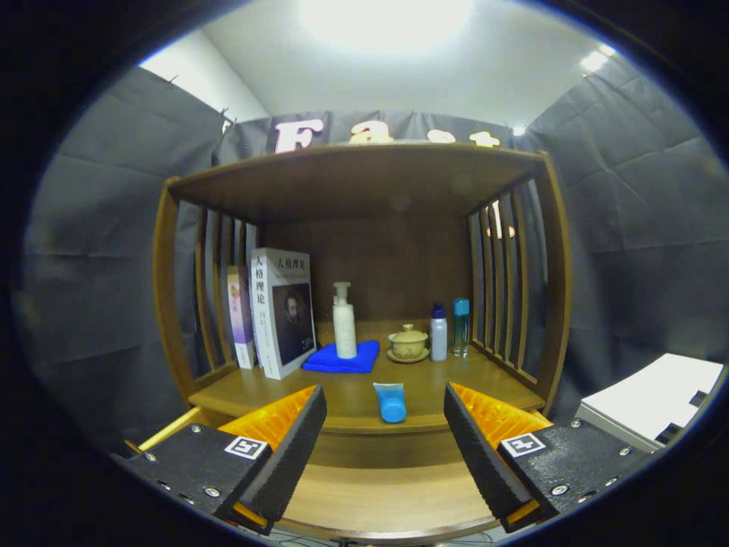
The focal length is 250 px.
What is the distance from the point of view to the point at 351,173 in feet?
1.108

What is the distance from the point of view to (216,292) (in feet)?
1.346

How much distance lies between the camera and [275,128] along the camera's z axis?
112.0 centimetres

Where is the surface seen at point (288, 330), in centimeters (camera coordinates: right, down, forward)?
(-14.6, 12.4, 45.1)

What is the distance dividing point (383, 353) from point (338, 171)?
0.442m

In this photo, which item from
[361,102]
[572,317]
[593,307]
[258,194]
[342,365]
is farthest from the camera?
[361,102]

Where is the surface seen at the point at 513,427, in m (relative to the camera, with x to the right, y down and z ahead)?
(0.064, 0.077, 0.073)

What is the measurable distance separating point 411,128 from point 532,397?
4.668 feet

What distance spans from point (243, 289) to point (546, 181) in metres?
0.549

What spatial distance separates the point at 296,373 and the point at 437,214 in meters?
0.514

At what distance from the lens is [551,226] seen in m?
0.242

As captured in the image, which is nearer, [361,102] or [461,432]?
[461,432]

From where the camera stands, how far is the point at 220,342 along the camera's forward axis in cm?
40.9

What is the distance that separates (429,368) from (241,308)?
39.1 centimetres

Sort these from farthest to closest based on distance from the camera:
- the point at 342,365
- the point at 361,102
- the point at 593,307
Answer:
the point at 361,102 > the point at 593,307 > the point at 342,365

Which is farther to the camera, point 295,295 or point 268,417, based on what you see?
point 295,295

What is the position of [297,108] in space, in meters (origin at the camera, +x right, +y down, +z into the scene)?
(-0.645, -1.726, 1.713)

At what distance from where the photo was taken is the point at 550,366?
23.3cm

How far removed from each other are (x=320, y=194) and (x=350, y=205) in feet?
0.303

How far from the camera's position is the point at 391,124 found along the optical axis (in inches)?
44.67

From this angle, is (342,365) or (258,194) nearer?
(258,194)

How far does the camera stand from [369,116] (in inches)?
45.18

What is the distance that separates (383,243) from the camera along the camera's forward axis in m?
0.607
